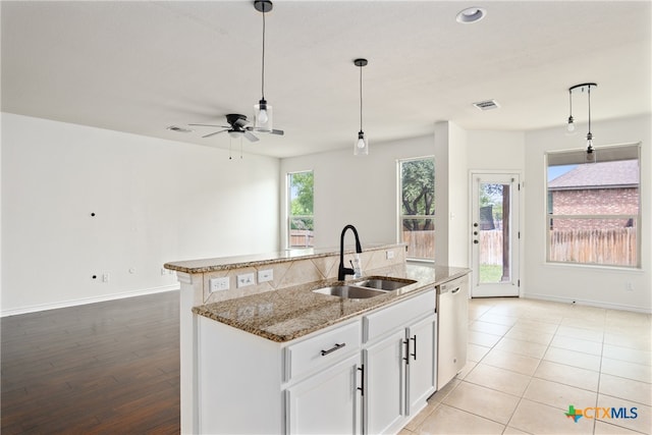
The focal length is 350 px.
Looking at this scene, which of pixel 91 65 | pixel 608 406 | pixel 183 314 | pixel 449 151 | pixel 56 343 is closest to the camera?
pixel 183 314

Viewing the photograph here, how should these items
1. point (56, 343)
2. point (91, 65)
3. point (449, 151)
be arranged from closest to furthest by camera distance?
point (91, 65)
point (56, 343)
point (449, 151)

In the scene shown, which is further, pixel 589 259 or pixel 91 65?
pixel 589 259

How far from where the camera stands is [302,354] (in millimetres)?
1439

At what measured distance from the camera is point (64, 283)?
502 cm

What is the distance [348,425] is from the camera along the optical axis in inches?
66.5

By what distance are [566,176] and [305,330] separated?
5.48 m

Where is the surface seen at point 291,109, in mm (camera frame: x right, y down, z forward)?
(-429, -1357, 4391)

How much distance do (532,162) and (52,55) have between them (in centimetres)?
611

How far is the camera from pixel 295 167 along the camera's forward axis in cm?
794

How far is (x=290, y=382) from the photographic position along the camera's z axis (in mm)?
1408

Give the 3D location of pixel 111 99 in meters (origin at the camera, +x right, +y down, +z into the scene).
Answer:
(-2.45, -1.35, 3.99)

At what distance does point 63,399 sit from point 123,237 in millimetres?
3533

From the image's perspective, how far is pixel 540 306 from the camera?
505cm

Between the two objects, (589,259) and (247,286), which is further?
(589,259)

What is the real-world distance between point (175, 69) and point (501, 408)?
3776 millimetres

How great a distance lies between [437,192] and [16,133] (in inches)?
227

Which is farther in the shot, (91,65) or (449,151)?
(449,151)

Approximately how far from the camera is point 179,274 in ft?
6.05

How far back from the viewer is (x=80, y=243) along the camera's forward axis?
5.17 m

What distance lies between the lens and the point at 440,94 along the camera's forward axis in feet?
12.6

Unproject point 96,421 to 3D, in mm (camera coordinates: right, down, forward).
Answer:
(-1494, 1325, 2271)

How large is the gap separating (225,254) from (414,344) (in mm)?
5613
